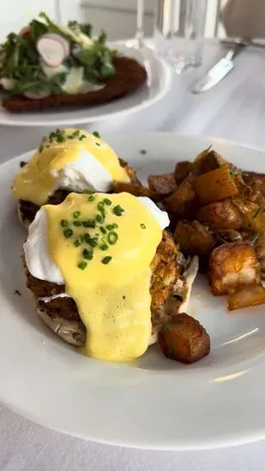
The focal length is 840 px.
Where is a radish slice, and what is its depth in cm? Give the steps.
Location: (53, 49)
Endpoints: (41, 36), (63, 61)
Size in the image = sqrt((63 - 41)^2 + (61 - 36)^2) = 33 px
Real size: about 3.1 cm
Depth = focal length * real size / size in the image = 840 * 3.1 / 33 = 78.9 cm
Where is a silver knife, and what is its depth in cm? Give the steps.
Location: (219, 69)
Endpoints: (196, 92), (245, 42)
Size in the image = sqrt((245 - 196)^2 + (92 - 42)^2) = 70 px
Real size: about 7.2 cm
Depth = focal length * real size / size in the image = 840 * 7.2 / 70 = 86.4 cm
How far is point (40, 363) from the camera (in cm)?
50.0
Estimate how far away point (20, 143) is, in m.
0.73
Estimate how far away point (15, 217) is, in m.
0.64
